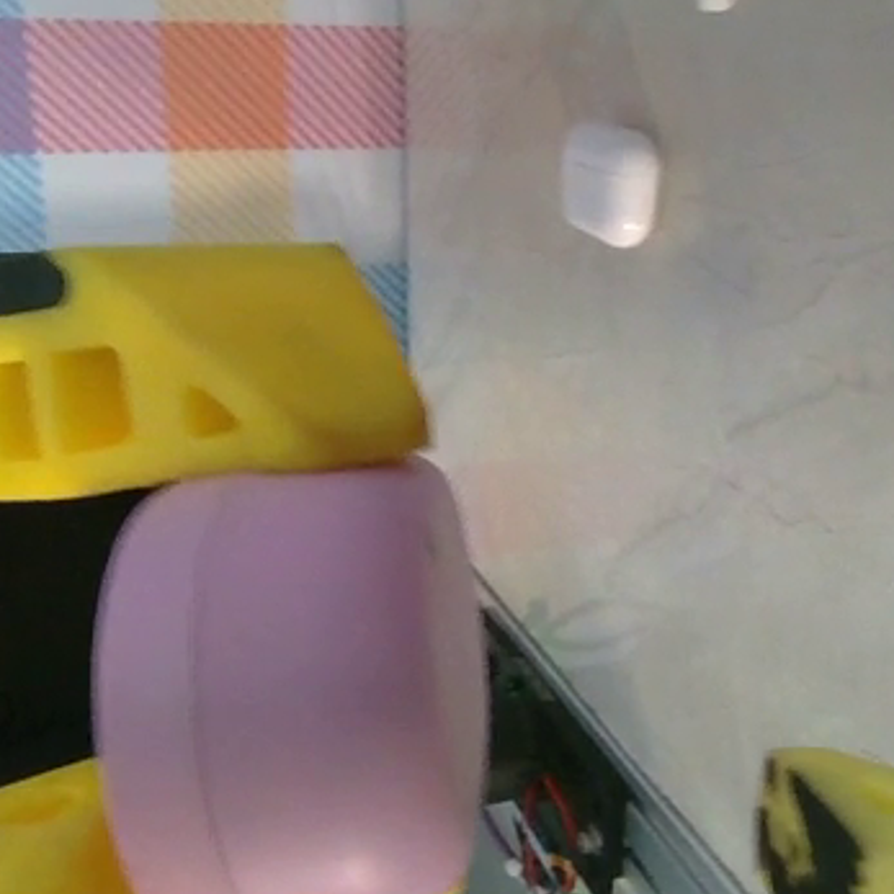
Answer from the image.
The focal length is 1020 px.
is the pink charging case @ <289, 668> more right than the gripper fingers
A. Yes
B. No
B. No

